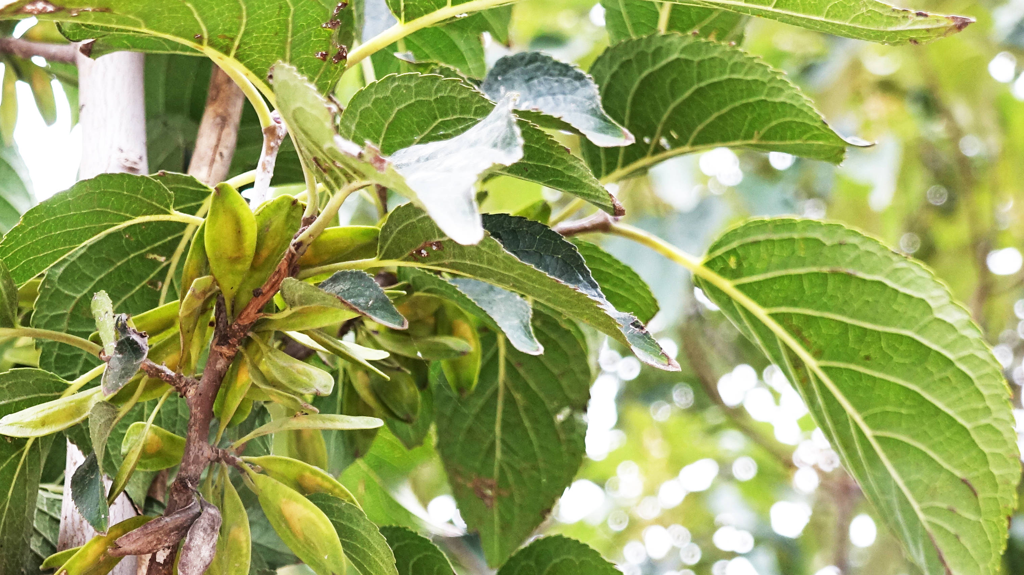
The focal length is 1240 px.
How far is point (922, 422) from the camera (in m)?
0.406
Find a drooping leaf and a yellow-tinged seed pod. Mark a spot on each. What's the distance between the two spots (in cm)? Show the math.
Drooping leaf: at (521, 270), depth ≈ 28.7 cm
Yellow-tinged seed pod: at (229, 240), depth ≈ 29.6 cm
Offset in the image plane ≈ 7.0 cm
Depth offset = 29.6 − 28.7 = 0.9 cm
Total distance = √(offset in the image plane² + depth offset²) = √(7.0² + 0.9²) = 7.1 cm
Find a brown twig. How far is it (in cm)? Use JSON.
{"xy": [211, 387], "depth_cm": 30.4}
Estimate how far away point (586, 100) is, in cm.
36.7
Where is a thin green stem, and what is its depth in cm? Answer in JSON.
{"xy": [329, 211], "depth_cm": 30.1}
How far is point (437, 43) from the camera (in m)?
0.448
